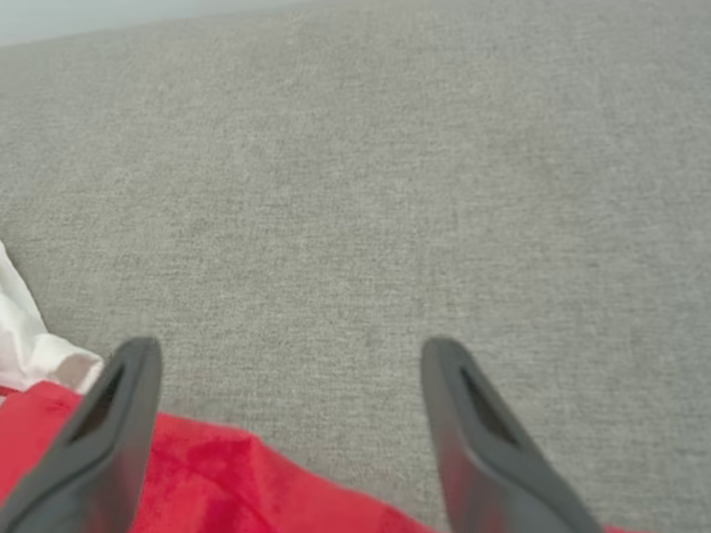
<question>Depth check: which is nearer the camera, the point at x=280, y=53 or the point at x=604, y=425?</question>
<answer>point at x=604, y=425</answer>
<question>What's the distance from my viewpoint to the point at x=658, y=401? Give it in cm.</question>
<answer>20.4</answer>
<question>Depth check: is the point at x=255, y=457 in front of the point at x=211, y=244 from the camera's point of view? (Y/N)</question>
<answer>Y.</answer>
